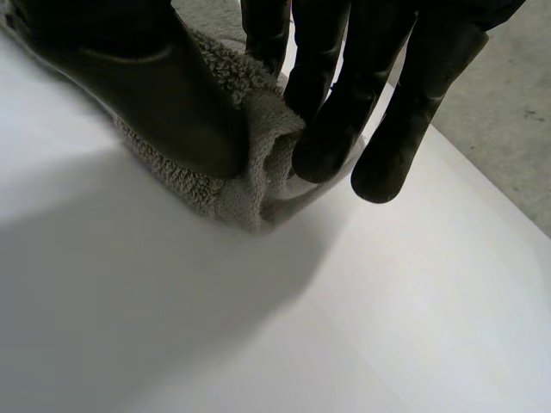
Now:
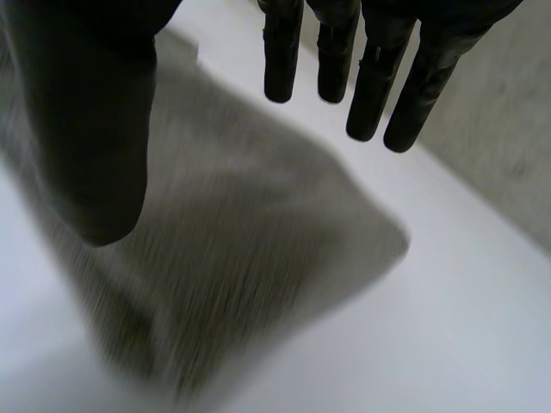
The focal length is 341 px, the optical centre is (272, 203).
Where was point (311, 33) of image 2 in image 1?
out of view
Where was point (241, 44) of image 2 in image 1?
out of view
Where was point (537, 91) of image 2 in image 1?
out of view
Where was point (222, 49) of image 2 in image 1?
out of view
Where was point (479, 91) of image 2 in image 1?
out of view
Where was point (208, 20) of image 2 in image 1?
out of view
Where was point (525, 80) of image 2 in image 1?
out of view
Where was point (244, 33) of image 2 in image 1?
out of view
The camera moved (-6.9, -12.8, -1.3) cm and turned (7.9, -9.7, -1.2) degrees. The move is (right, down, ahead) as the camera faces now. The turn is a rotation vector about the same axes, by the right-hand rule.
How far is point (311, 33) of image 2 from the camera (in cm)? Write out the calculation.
In image 1: out of view, so can't triangulate
Depth by eye ≈ 75.8 cm
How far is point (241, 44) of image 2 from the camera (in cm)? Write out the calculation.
In image 1: out of view, so can't triangulate
Depth by eye ≈ 56.6 cm
